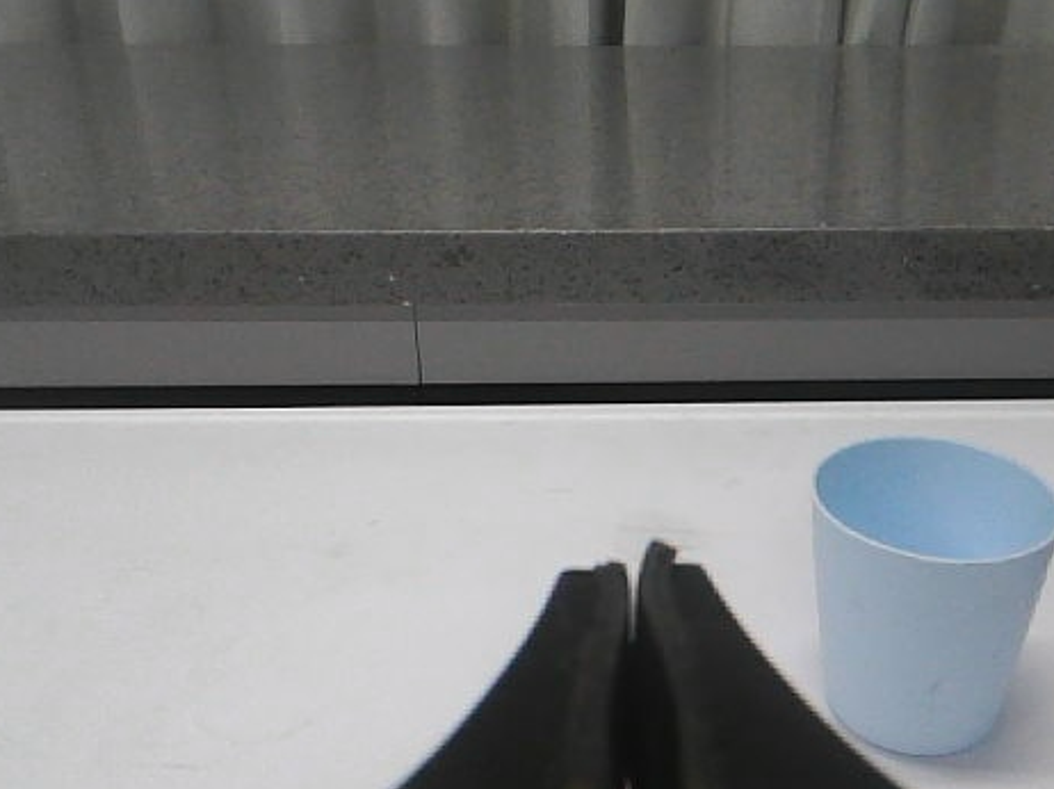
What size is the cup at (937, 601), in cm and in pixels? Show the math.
Real size ~ 10.4 cm
Edge pixels: (937, 438), (937, 755)
Size in the image = 755 - 438 = 317 px
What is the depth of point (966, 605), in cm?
32.8
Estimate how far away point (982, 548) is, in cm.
38.2
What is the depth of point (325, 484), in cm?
51.5
